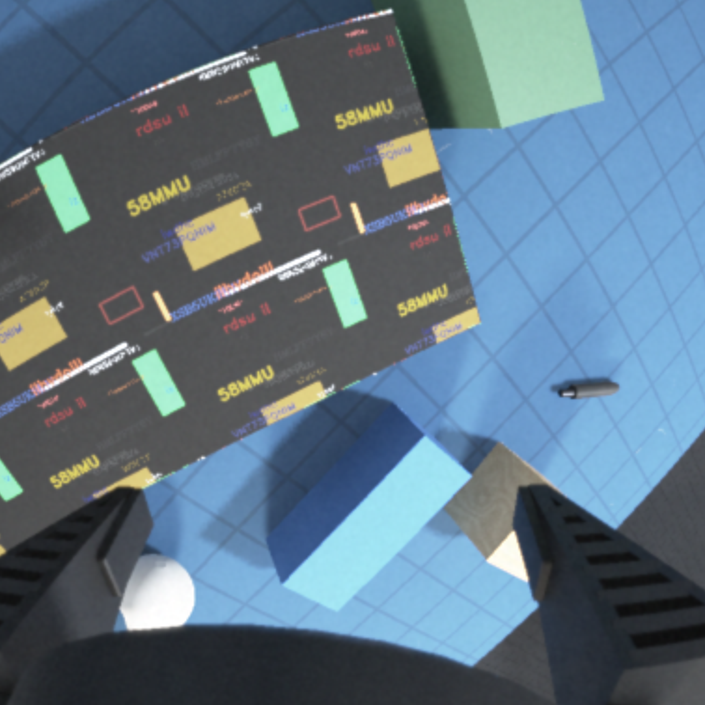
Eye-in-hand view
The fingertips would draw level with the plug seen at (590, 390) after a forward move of 0.21 m.
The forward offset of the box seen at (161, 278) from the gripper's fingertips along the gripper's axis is 0.08 m.
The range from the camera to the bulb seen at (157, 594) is 0.26 m.
